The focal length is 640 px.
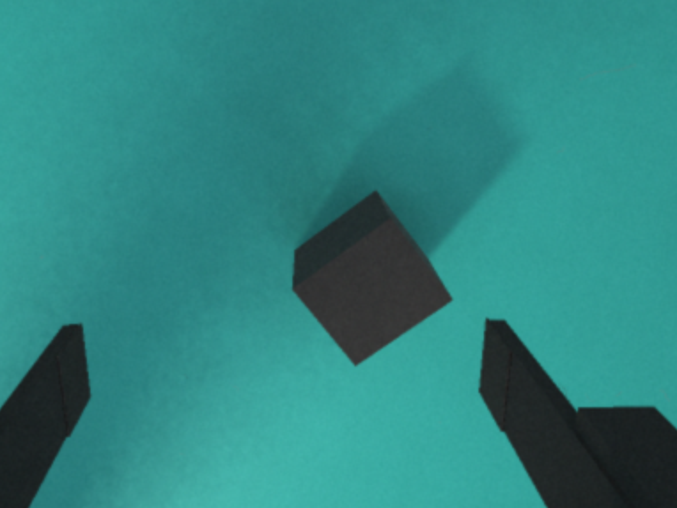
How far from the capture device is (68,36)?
0.278m

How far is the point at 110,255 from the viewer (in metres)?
0.310

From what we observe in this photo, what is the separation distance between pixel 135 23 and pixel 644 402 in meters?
0.315

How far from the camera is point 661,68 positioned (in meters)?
0.296

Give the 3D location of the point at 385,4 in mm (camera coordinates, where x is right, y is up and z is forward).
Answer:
(20, 111, 282)

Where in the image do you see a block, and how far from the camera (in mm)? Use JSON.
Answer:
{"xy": [367, 278], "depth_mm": 260}

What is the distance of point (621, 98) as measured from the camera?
299 millimetres

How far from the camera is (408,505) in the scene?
36.0 cm

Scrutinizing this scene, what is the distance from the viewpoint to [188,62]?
0.285 m

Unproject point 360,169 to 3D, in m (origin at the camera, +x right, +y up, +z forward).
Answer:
(0.010, 0.041, 0.303)

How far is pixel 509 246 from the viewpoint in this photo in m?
0.318

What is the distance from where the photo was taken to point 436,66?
0.291 meters
